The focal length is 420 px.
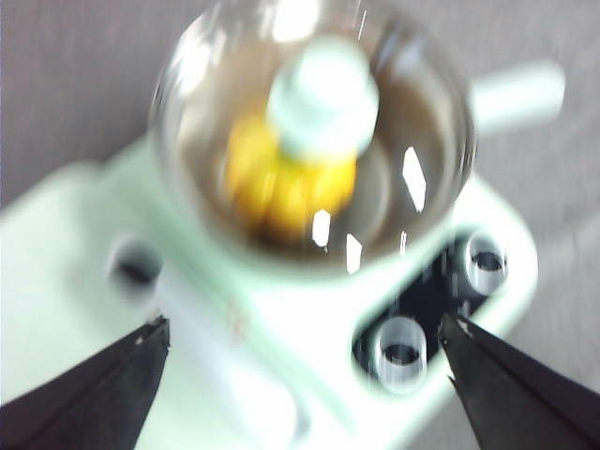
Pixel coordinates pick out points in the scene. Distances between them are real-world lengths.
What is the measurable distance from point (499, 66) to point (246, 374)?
1.186ft

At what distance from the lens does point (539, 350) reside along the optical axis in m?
0.34

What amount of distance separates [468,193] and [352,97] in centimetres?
16.1

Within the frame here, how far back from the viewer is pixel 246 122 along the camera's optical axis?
0.762ft

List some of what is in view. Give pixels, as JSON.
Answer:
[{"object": "lid", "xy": [412, 169]}]

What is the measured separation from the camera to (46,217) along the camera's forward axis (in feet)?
0.78

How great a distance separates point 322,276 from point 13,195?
0.27m

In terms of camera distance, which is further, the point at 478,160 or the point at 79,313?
the point at 478,160

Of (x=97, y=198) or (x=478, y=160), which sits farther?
(x=478, y=160)

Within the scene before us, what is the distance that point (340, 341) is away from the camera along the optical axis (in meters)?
0.27

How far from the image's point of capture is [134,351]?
101mm

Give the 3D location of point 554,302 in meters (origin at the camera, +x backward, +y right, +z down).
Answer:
(-0.346, 0.200, 0.062)

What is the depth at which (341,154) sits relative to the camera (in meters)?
0.19

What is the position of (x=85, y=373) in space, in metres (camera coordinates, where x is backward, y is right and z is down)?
(-0.089, -0.046, 0.031)

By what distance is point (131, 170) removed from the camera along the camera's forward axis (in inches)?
10.85

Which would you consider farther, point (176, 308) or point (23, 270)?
point (23, 270)

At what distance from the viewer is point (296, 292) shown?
270mm

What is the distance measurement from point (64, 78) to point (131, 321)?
9.37 inches
